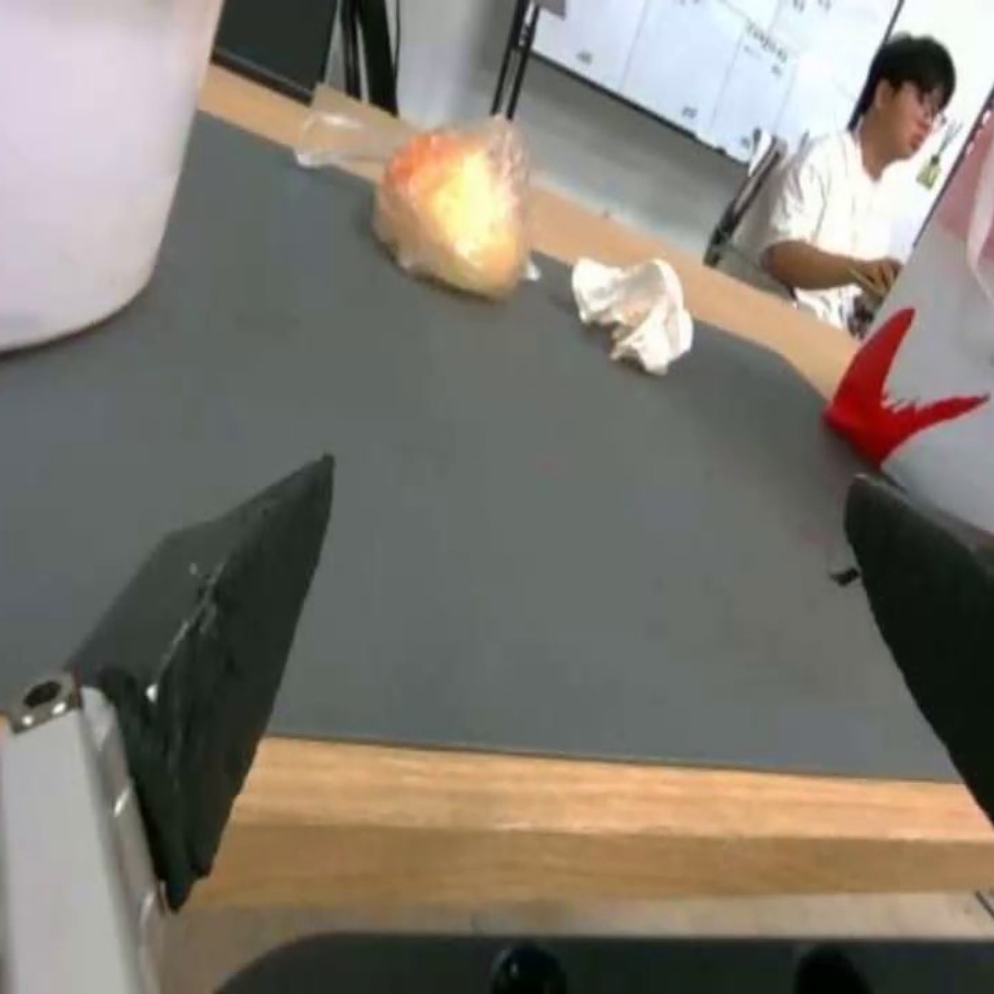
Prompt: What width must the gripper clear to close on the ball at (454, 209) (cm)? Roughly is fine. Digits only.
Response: 9

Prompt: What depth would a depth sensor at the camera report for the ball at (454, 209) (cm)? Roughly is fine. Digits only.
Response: 37

